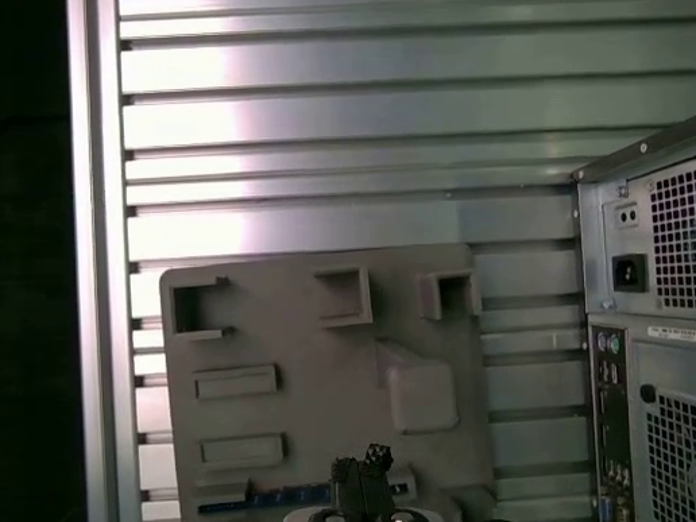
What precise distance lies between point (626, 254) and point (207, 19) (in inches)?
12.94

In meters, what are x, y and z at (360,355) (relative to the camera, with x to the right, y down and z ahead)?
(0.009, 0.065, 0.367)

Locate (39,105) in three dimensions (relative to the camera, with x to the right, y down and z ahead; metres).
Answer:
(-0.687, -0.346, 1.160)

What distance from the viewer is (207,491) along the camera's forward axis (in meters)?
0.345

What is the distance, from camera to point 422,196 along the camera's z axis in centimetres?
38.2

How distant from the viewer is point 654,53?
0.398m

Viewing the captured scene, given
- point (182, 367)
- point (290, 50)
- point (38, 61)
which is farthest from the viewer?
point (38, 61)

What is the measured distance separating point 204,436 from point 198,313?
8.3 cm

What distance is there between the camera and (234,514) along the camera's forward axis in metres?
0.332

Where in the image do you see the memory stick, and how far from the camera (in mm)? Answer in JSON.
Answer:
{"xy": [261, 499], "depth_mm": 344}

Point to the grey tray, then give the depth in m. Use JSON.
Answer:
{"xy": [300, 347], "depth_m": 0.365}

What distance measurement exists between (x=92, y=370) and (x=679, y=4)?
1.632ft

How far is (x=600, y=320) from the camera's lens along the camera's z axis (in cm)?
35.9

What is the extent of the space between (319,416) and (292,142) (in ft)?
0.630

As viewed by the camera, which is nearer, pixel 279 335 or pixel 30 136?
pixel 279 335

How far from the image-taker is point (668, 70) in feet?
1.307

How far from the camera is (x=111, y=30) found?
0.373 metres

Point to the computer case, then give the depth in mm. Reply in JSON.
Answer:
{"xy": [679, 252], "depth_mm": 300}

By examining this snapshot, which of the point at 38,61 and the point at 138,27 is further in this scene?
the point at 38,61

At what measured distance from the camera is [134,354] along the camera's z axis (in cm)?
36.5
